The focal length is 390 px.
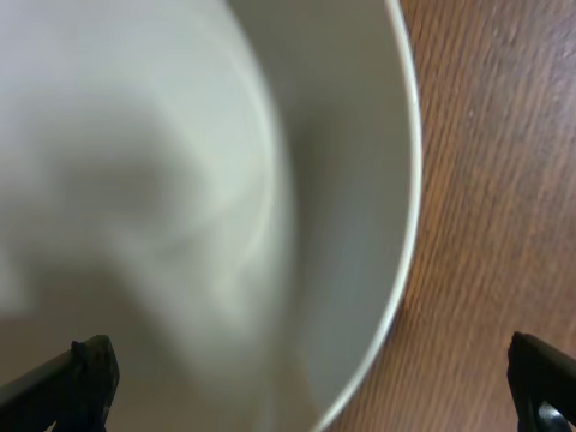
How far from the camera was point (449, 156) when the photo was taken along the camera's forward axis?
0.120m

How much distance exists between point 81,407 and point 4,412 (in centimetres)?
2.2

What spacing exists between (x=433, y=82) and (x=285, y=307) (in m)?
0.091

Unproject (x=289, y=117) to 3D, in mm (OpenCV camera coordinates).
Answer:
(1, -32, 127)

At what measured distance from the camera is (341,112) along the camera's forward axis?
12.1 cm

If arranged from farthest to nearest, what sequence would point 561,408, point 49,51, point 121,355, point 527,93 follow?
point 121,355 > point 49,51 > point 527,93 > point 561,408

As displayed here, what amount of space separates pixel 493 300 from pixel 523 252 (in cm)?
1.9

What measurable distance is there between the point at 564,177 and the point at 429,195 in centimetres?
4.0

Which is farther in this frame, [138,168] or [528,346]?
[138,168]

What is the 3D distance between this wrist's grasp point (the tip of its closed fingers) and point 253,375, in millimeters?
63

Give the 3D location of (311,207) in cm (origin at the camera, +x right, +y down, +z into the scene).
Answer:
(0.8, -0.3, 13.2)

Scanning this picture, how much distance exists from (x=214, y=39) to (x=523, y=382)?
0.421 ft

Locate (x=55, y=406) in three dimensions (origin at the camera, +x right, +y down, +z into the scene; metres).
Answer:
(-0.046, 0.038, 0.079)

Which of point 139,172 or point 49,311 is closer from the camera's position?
point 139,172

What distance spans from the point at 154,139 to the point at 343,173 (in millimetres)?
68

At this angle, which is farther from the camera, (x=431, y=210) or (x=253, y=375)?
(x=253, y=375)

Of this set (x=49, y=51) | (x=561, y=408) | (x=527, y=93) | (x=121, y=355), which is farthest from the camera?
(x=121, y=355)

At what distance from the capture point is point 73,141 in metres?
0.146

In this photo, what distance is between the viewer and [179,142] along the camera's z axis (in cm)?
13.7

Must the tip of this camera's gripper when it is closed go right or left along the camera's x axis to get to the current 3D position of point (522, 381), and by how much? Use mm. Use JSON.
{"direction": "right", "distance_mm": 48}

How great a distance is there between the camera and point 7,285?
0.167 m

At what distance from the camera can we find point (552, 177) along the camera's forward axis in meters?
0.115

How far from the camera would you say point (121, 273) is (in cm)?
15.3

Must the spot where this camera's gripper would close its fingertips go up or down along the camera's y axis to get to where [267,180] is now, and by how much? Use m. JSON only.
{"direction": "up", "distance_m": 0.047}

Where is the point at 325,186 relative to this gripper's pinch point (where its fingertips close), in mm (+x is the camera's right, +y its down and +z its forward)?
(9, -44, 33)

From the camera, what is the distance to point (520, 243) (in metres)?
0.121

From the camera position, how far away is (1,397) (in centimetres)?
6.9
